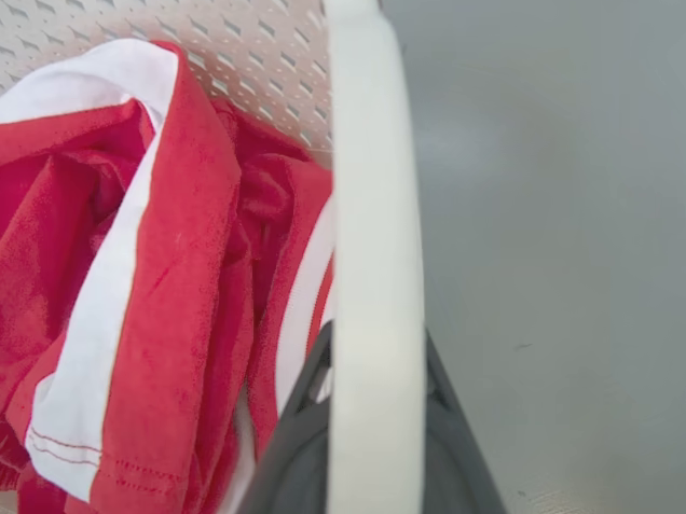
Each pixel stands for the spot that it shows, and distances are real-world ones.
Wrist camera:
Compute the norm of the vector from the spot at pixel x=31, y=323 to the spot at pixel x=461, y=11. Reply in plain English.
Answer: Best guess: 29.9 centimeters.
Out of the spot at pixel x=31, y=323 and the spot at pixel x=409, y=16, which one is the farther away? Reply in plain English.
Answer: The spot at pixel x=409, y=16 is deeper.
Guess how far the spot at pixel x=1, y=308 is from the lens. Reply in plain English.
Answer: Maybe 18.3 centimeters.
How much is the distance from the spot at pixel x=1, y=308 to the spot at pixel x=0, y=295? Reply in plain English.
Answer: My estimate is 0.5 centimeters.
